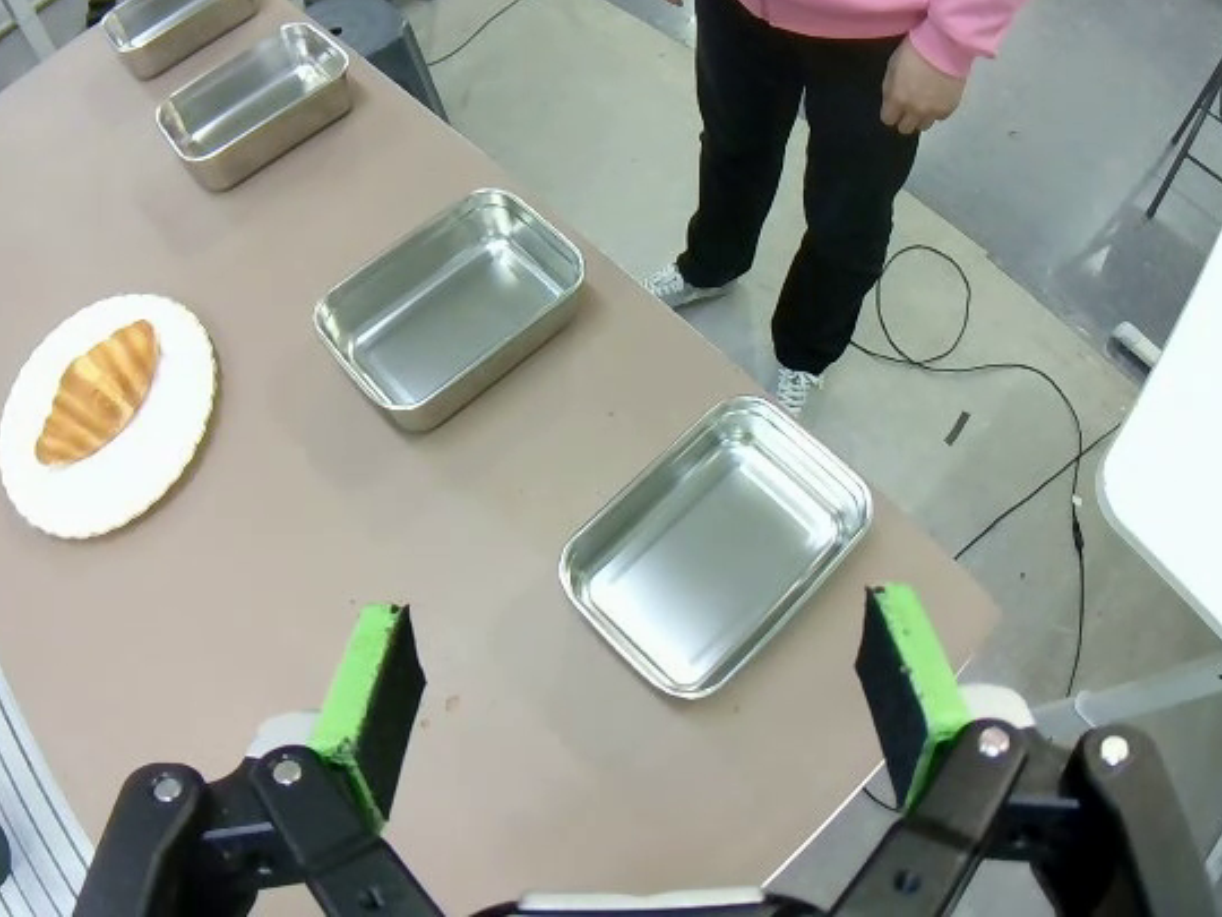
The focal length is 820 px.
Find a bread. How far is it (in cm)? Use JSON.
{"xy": [100, 392], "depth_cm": 56.6}
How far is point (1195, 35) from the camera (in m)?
2.264
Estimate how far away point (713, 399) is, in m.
0.602
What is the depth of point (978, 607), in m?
0.518
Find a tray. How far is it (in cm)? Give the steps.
Position in the image: (718, 544)
Edges: (612, 648), (818, 442)
Apparent size = √((818 − 612)² + (648 − 442)²) = 291 px
True size ≈ 18.9 cm
Distance = focal length × true size ÷ apparent size = 820 × 18.9 ÷ 291 = 53.3 cm
